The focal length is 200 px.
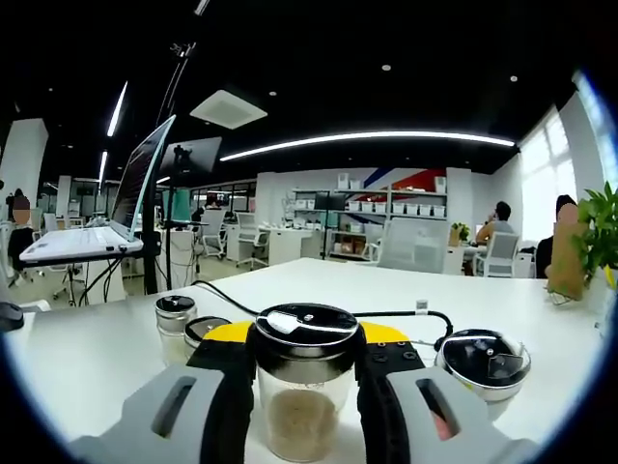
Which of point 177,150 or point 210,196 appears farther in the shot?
point 210,196

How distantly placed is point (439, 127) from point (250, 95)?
3.149 m

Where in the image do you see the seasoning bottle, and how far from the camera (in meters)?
[305, 391], 0.082 meters

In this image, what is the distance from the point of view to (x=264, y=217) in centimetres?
506.6

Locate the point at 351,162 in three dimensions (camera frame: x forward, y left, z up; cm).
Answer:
(490.9, -113.8, 174.7)

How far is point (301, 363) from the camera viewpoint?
0.261 ft

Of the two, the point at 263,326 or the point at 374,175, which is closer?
the point at 263,326

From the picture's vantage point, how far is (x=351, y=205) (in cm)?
487.3

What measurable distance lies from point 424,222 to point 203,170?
1.639m

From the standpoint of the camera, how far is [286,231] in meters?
3.272

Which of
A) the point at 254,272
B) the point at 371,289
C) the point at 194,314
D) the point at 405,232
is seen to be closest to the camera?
the point at 194,314

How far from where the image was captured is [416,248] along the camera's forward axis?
1.160 metres

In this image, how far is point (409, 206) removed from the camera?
13.588 feet

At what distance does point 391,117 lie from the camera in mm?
2822

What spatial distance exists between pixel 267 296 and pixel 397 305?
0.975ft

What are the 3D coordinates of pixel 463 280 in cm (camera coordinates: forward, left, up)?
(59.7, -59.5, -18.8)

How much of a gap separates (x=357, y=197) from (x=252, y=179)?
2.710m

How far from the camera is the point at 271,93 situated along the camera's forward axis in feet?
7.479
